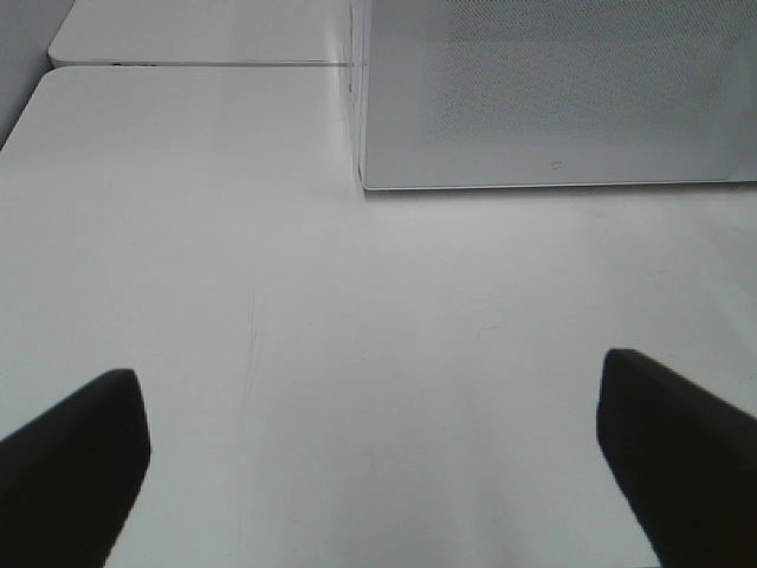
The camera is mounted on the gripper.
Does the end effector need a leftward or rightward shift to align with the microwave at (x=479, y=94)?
right
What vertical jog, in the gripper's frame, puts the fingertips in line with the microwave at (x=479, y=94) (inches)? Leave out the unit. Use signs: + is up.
+1.2
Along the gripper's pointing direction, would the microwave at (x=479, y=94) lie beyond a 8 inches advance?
yes
